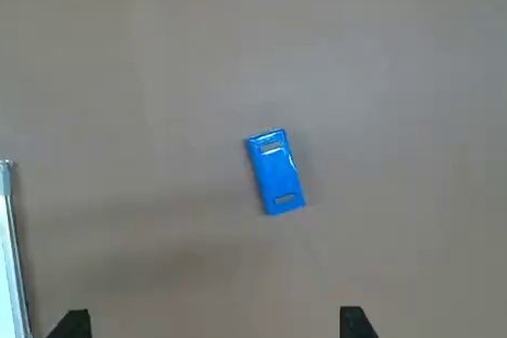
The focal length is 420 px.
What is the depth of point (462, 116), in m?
0.59
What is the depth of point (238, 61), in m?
0.58
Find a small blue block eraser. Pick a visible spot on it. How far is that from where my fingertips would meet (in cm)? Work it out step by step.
Where the fingertips would meet: pixel (219, 310), depth ≈ 15.6 cm
Small blue block eraser: pixel (268, 148), depth ≈ 56.0 cm
Ahead = object depth - fingertip depth = 56.0 - 15.6 = 40.4 cm
Right of the fingertips ≈ 4.3 cm
Down from the fingertips ≈ -7.2 cm
Straight-line distance = sqrt(ahead^2 + right^2 + down^2) = sqrt(40.4^2 + 4.3^2 + (-7.2)^2) = 41.3 cm
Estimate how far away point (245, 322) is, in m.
0.60
